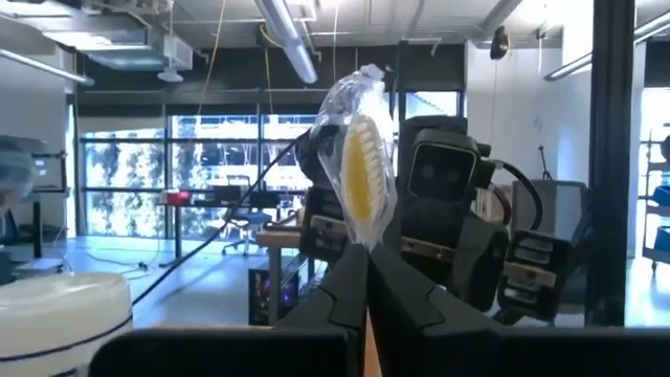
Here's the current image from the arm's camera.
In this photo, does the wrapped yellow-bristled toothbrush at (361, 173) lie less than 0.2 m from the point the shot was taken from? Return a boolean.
True

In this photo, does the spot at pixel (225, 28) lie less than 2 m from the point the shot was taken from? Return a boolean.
False

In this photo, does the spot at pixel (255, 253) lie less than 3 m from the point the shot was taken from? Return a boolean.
False

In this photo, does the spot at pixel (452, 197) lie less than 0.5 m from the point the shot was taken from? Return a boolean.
True

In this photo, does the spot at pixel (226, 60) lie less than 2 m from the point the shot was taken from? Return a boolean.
False

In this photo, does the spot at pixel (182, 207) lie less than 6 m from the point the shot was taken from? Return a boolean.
True

